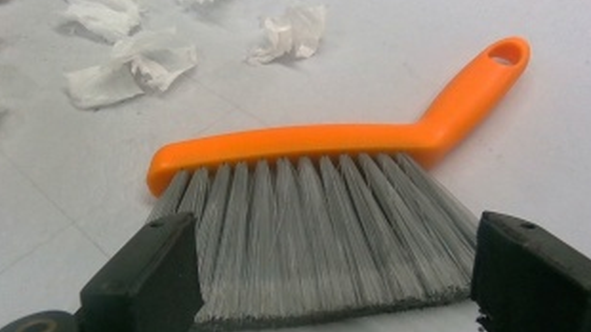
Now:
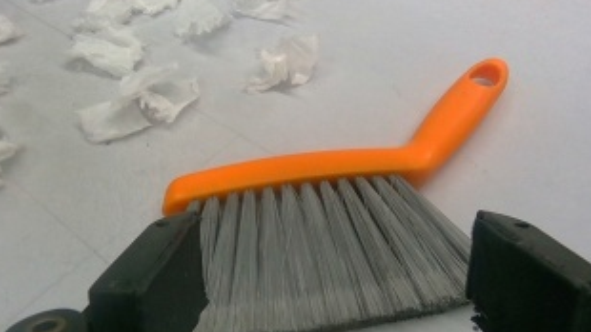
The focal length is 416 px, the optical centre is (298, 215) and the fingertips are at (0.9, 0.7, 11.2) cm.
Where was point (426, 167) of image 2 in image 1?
[437, 146]
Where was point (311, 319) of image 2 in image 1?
[302, 304]
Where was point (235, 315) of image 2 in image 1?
[217, 296]
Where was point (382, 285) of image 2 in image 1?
[382, 270]
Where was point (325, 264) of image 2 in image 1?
[320, 244]
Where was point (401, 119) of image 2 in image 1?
[412, 95]
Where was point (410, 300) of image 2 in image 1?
[413, 288]
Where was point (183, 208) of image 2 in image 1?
[170, 179]
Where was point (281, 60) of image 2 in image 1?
[286, 30]
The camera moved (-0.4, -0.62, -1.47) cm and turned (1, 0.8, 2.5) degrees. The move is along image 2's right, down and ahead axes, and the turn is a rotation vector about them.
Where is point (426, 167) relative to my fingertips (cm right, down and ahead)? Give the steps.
Match in image 1: (437, 146)
Lens distortion: small
With the camera's turn undone = (437, 146) rotated by (-1, -0.8, -2.5) degrees = (427, 148)
Parallax in y = 148 - 167 = -19 px
Pixels from centre = 148 - 215 = -67 px
Depth = (focal length * move down - pixels from centre * move ahead) / parallax = (416 * (-0.62) - (-67) * (-1.47)) / (-19) = (-257.92 - 98.49) / (-19) = -356.41 / (-19) = 18.8 cm
Right of the camera = (x - centre x) * depth / focal length = (426 - 298) * 18.8 / 416 = 5.8 cm
Down from the camera = (y - centre y) * depth / focal length = (167 - 215) * 18.8 / 416 = -2.2 cm
Offset = (right, down, depth) - fingertips = (5.8, -2.2, 18.8) - (0.9, 0.7, 11.2) = (4.9, -2.9, 7.6) cm
If I closed now, would that point be between the fingertips? no
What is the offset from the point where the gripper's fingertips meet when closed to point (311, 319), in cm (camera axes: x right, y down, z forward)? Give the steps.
Match in image 1: (302, 304)
Lens distortion: small
With the camera's turn undone = (302, 304) rotated by (-1, -0.8, -2.5) degrees = (300, 311)
Parallax in x = 300 - 311 = -11 px
Pixels from centre = 300 - 298 = 2 px
Depth = (focal length * move right - pixels from centre * move ahead) / parallax = (416 * (-0.4) - 2 * (-1.47)) / (-11) = (-166.4 - (-2.94)) / (-11) = -163.46 / (-11) = 14.9 cm
Right of the camera = (x - centre x) * depth / focal length = (311 - 298) * 14.9 / 416 = 0.5 cm
Down from the camera = (y - centre y) * depth / focal length = (319 - 215) * 14.9 / 416 = 3.7 cm
Offset = (right, down, depth) - fingertips = (0.5, 3.7, 14.9) - (0.9, 0.7, 11.2) = (-0.4, 3.0, 3.7) cm
If I closed now, would that point be between the fingertips? no
